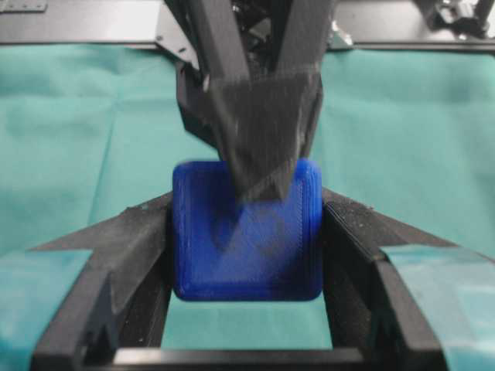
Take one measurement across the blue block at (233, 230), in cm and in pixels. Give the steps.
Physical span ≈ 4.3 cm
Opposite edges: (174, 230), (318, 230)
Apparent span = 318 - 174 = 144 px
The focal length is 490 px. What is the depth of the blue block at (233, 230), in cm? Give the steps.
Distance from the camera = focal length × physical span / apparent span = 490 × 4.3 / 144 = 14.6 cm
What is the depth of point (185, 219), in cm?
14.7
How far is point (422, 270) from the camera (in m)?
0.094
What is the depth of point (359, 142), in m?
0.534
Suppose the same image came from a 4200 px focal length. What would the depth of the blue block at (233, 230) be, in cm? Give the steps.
Distance from the camera = focal length × physical span / apparent span = 4200 × 4.3 / 144 = 125.4 cm
